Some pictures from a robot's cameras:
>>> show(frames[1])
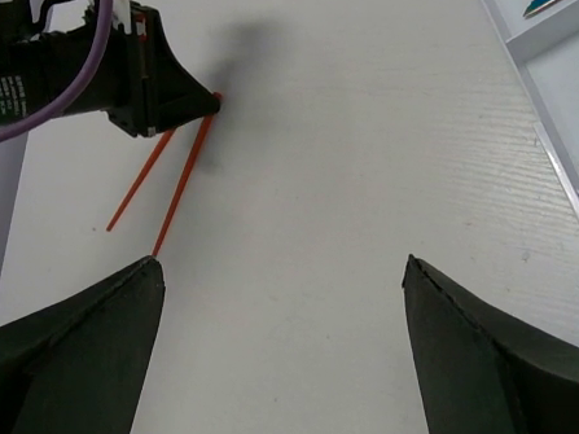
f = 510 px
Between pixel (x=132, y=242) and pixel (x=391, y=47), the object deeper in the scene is pixel (x=132, y=242).
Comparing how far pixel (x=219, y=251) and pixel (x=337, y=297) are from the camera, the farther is pixel (x=219, y=251).
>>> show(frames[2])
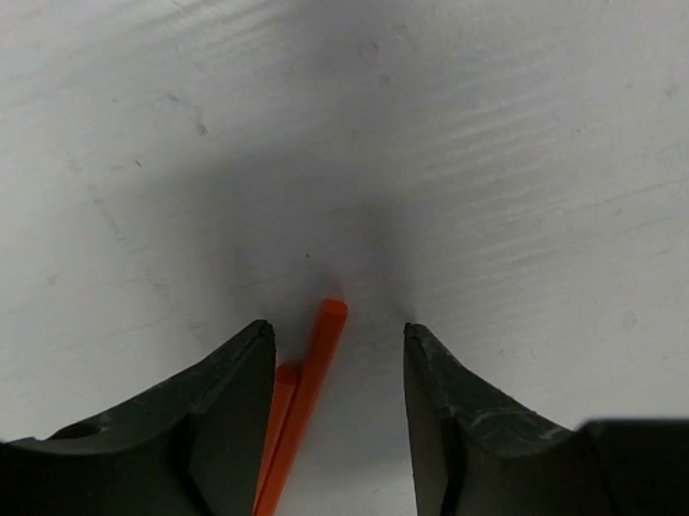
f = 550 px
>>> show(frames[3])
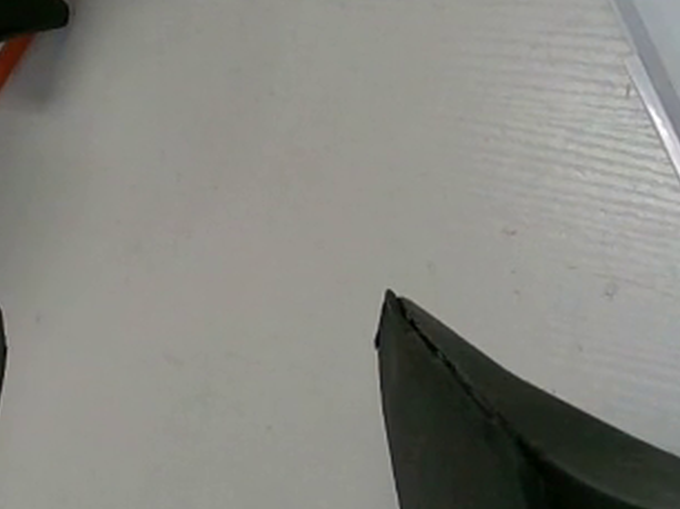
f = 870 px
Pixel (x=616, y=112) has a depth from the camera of 0.306 meters.
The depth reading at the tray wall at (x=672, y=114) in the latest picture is 0.282 meters.
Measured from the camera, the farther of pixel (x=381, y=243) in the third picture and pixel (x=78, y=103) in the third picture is pixel (x=78, y=103) in the third picture.
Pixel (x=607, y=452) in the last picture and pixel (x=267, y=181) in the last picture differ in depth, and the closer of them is pixel (x=607, y=452) in the last picture.
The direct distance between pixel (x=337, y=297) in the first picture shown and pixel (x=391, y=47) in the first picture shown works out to 0.186 meters.
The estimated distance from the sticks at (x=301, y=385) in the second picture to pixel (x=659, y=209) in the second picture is 0.107 meters.
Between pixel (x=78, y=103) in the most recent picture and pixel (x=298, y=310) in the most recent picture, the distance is 0.184 meters.
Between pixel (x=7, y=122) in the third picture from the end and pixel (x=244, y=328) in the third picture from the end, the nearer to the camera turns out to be pixel (x=7, y=122) in the third picture from the end.
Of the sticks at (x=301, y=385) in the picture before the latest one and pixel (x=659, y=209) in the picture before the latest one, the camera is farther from the sticks at (x=301, y=385) in the picture before the latest one.
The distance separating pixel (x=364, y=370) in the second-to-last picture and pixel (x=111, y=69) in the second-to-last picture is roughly 0.100 meters.
